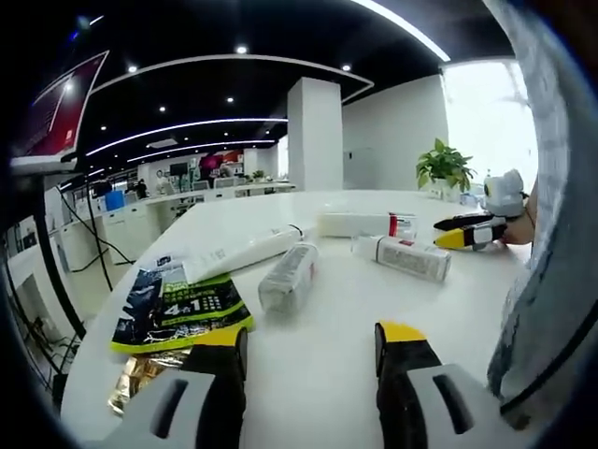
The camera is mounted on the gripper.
Seen from the camera, the surface at (298,132) lies at a depth of 2.8 meters.
Seen from the camera, the surface at (338,112) lies at a depth of 2.8 meters.
Seen from the camera, the surface at (324,115) lies at a depth of 2.7 meters.
Seen from the camera, the surface at (364,194) lies at a depth of 1.0 meters.
Seen from the camera, the surface at (220,110) lies at a depth of 3.5 meters.
